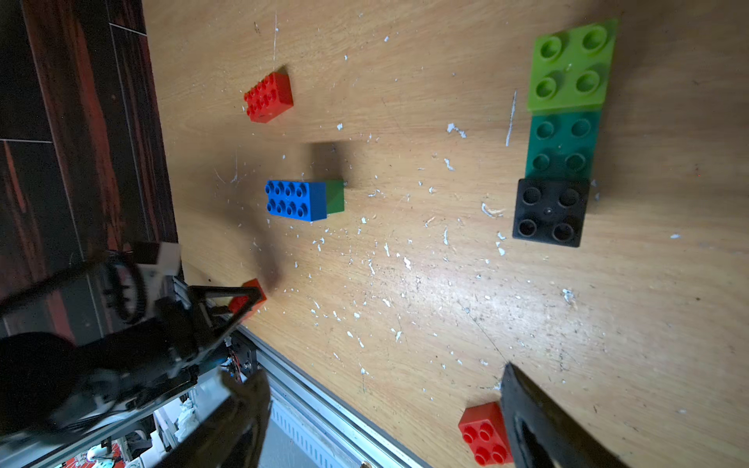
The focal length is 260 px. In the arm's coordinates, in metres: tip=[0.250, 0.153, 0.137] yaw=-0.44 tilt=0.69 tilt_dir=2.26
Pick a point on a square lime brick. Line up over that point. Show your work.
Square lime brick: pixel (572, 66)
Spot straight below the gripper: (484, 276)
Offset right in the picture ≈ 0.042 m
Offset up in the picture ≈ 0.116 m
Picture right, in the arm's axes = (cos(yaw), sin(yaw)) = (cos(-0.44), sin(-0.44)) = (0.905, -0.426)
Picture up, in the arm's axes = (-sin(yaw), cos(yaw)) = (0.426, 0.905)
Move = offset right × picture right + offset up × picture up = 0.042 × (0.905, -0.426) + 0.116 × (0.426, 0.905) = (0.087, 0.087) m
Target = tip + move = (0.250, 0.153) + (0.087, 0.087) = (0.337, 0.240) m
Length of the move = √(0.087² + 0.087²) = 0.123 m
Lined up before the move (within 0.02 m)? 0.123 ≥ 0.02, so no
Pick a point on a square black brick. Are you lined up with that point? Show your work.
Square black brick: pixel (549, 213)
Spot straight below the gripper: (484, 276)
Offset right in the picture ≈ 0.040 m
Offset up in the picture ≈ 0.052 m
Picture right, in the arm's axes = (cos(yaw), sin(yaw)) = (cos(-0.44), sin(-0.44)) = (0.905, -0.426)
Picture up, in the arm's axes = (-sin(yaw), cos(yaw)) = (0.426, 0.905)
Move = offset right × picture right + offset up × picture up = 0.040 × (0.905, -0.426) + 0.052 × (0.426, 0.905) = (0.058, 0.030) m
Target = tip + move = (0.250, 0.153) + (0.058, 0.030) = (0.308, 0.183) m
Length of the move = √(0.058² + 0.030²) = 0.065 m
Lined up (within 0.02 m)? 0.065 ≥ 0.02, so no
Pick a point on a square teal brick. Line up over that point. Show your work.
Square teal brick: pixel (561, 145)
Spot straight below the gripper: (484, 276)
Offset right in the picture ≈ 0.040 m
Offset up in the picture ≈ 0.084 m
Picture right, in the arm's axes = (cos(yaw), sin(yaw)) = (cos(-0.44), sin(-0.44)) = (0.905, -0.426)
Picture up, in the arm's axes = (-sin(yaw), cos(yaw)) = (0.426, 0.905)
Move = offset right × picture right + offset up × picture up = 0.040 × (0.905, -0.426) + 0.084 × (0.426, 0.905) = (0.072, 0.059) m
Target = tip + move = (0.250, 0.153) + (0.072, 0.059) = (0.322, 0.212) m
Length of the move = √(0.072² + 0.059²) = 0.093 m
Lined up before the move (within 0.02 m)? 0.093 ≥ 0.02, so no
